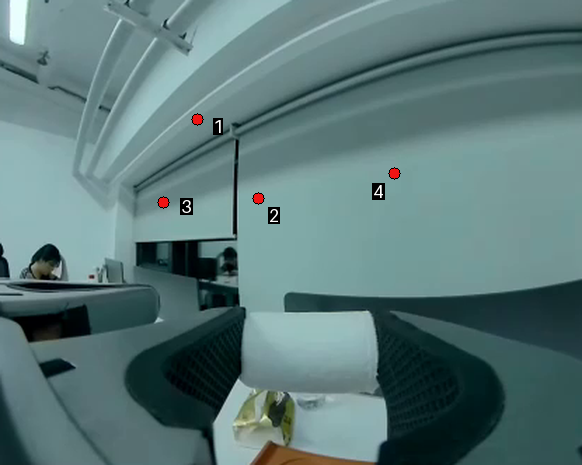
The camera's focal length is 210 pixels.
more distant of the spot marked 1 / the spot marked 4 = The spot marked 1.
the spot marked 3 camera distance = 174.9 centimeters.
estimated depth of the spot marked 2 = 103.1 centimeters.
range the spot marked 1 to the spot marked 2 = 60.4 centimeters.
